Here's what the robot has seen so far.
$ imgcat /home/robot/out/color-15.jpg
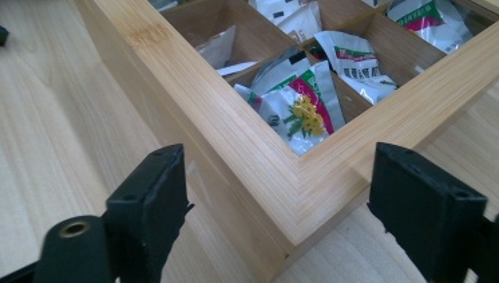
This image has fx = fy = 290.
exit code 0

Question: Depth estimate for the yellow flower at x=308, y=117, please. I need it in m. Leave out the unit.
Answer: 0.148

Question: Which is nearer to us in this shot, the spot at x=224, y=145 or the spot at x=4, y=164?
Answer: spot at x=224, y=145

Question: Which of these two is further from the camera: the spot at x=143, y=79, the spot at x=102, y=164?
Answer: spot at x=102, y=164

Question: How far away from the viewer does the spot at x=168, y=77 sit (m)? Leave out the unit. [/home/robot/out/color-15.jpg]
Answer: 0.123

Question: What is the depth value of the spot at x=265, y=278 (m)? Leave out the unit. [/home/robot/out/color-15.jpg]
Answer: 0.148

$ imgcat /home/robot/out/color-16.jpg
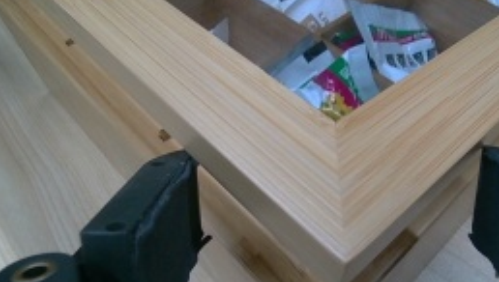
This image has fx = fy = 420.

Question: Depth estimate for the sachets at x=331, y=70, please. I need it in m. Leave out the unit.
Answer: 0.154

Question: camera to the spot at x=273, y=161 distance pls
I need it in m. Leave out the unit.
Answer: 0.081

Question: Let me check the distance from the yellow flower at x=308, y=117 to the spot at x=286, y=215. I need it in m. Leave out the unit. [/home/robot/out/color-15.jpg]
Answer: 0.066

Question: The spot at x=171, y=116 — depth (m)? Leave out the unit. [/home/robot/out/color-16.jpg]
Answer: 0.095

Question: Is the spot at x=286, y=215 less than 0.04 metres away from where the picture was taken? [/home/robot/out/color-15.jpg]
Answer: No.

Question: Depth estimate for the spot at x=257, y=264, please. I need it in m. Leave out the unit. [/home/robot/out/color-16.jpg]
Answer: 0.101

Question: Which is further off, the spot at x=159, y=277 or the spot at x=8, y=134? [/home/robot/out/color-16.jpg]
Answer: spot at x=8, y=134

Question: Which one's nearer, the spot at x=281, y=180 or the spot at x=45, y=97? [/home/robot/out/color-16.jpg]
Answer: spot at x=281, y=180

